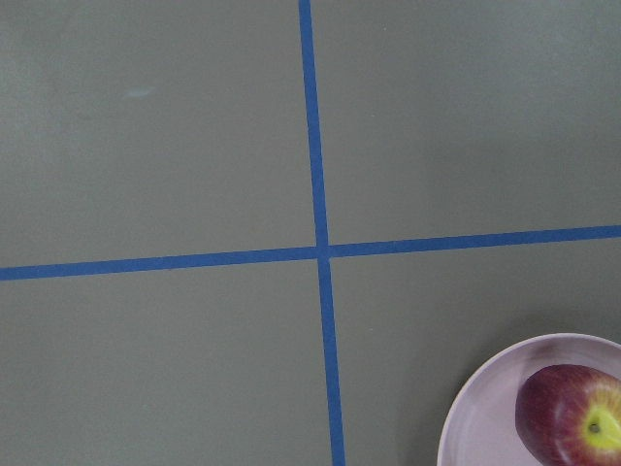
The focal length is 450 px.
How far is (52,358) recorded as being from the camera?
0.357m

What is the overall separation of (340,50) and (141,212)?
21.4cm

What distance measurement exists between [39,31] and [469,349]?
44.6cm

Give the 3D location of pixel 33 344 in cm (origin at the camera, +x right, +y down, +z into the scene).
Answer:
(-22.1, 8.7, 35.8)

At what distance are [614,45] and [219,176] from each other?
359mm

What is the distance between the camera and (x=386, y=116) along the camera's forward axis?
0.379 m

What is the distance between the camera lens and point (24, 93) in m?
0.375

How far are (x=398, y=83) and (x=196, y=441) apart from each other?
0.334m

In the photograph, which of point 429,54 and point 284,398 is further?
point 429,54

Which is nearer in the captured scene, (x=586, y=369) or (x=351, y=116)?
(x=586, y=369)

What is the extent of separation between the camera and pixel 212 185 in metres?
0.371

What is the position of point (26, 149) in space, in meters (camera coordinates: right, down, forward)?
(-0.235, -0.071, 0.371)

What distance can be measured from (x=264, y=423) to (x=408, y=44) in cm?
33.5

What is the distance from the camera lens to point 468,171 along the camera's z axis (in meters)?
0.376

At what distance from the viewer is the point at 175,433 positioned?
1.159ft

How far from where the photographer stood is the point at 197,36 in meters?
0.382

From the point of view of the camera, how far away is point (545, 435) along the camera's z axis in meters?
0.298

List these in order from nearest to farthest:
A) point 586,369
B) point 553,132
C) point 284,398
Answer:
point 586,369 < point 284,398 < point 553,132

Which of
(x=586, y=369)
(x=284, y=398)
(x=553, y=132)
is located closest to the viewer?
(x=586, y=369)

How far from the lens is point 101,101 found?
0.376 meters

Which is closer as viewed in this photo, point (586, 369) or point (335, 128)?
point (586, 369)

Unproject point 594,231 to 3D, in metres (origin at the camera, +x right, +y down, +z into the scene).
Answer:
(0.236, -0.003, 0.373)
